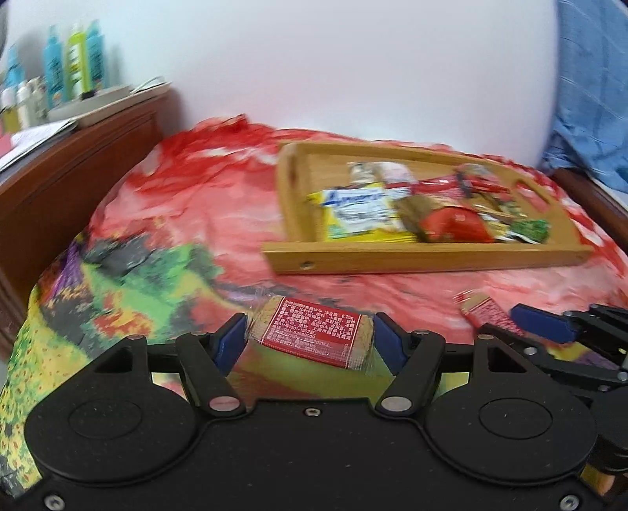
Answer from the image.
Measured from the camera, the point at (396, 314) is 20 centimetres away.
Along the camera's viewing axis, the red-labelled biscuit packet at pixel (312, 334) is 14 centimetres out.
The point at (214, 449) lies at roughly 5 centimetres from the camera.
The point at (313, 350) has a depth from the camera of 14 centimetres.
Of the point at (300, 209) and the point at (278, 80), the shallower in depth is the point at (300, 209).
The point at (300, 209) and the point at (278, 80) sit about 44 centimetres from each other.
